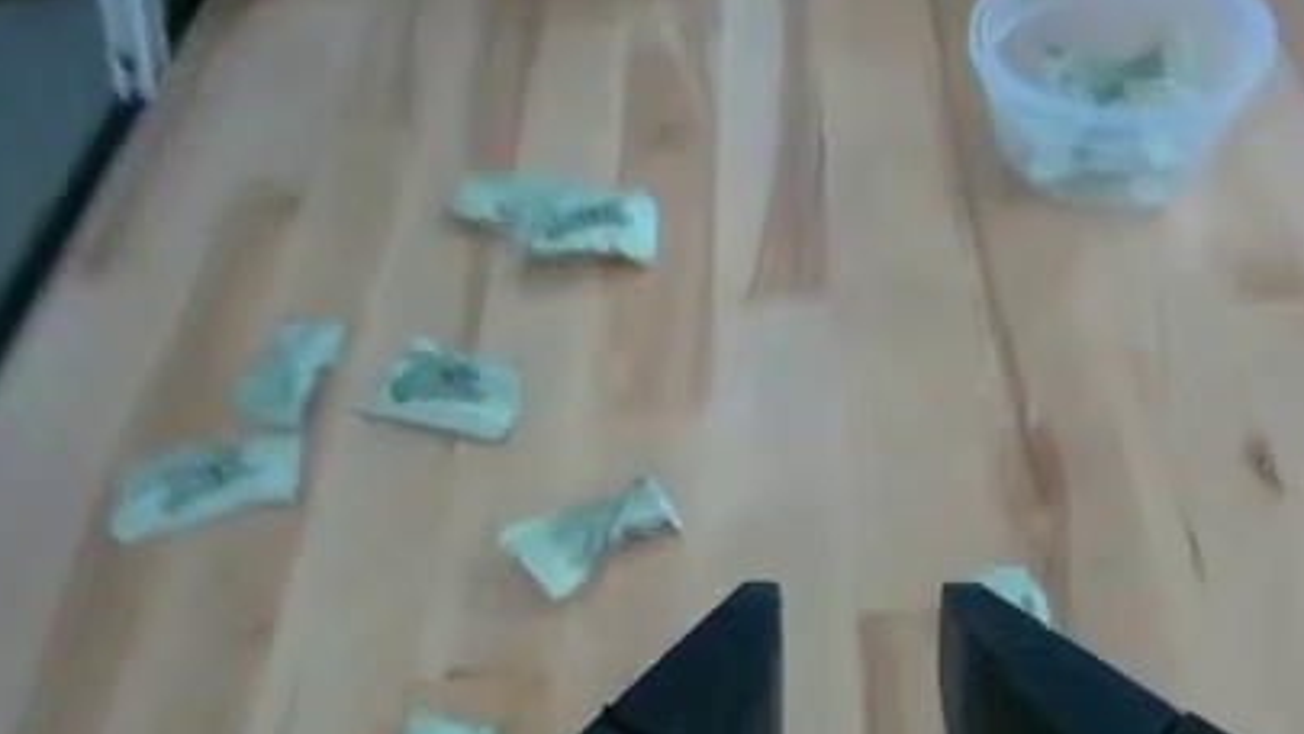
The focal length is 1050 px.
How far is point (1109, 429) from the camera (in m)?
0.333
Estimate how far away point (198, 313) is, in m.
0.402
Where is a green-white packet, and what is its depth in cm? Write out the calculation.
Pixel: (204, 481)
Edges: (117, 504), (302, 458)
Apparent span = √((302 - 117)² + (504 - 458)²) = 191 px
Physical span ≈ 6.2 cm
Distance = focal length × physical span / apparent span = 1050 × 6.2 / 191 = 34.1 cm
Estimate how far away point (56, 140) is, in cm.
48.3
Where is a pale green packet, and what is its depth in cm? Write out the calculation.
Pixel: (449, 391)
Edges: (388, 375), (521, 404)
Apparent span = √((521 - 388)² + (404 - 375)²) = 136 px
Physical span ≈ 4.9 cm
Distance = focal length × physical span / apparent span = 1050 × 4.9 / 136 = 37.8 cm
